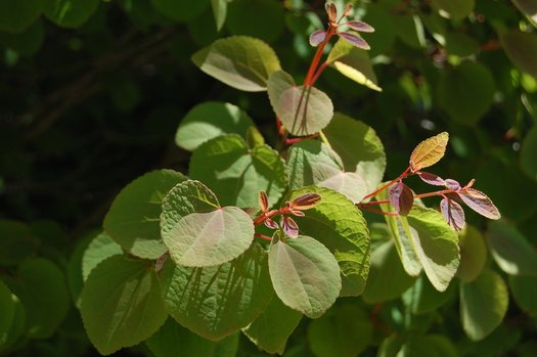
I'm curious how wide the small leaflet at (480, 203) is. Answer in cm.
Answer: I'd say 1.0 centimetres.
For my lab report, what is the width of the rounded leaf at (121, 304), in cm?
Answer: My estimate is 4.8 centimetres.
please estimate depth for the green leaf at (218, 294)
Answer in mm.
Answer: I'd estimate 617 millimetres.
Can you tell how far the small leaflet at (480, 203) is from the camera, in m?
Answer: The depth is 0.625 metres.
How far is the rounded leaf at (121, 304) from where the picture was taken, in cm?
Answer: It's 65.7 centimetres away.
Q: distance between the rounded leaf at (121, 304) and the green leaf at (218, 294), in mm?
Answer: Close to 69 millimetres.
